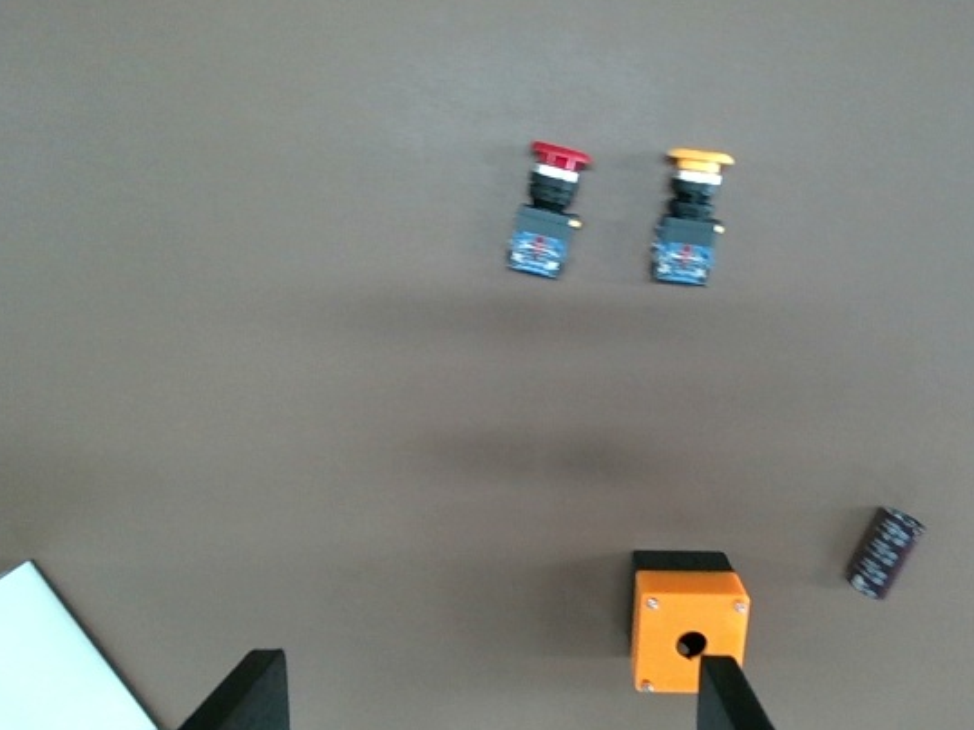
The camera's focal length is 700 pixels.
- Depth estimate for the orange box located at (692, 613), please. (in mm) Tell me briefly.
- Approximately 473 millimeters.
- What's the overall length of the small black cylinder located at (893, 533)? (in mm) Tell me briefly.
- It's 66 millimeters long.
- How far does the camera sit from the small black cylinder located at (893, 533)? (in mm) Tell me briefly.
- Close to 498 millimeters.
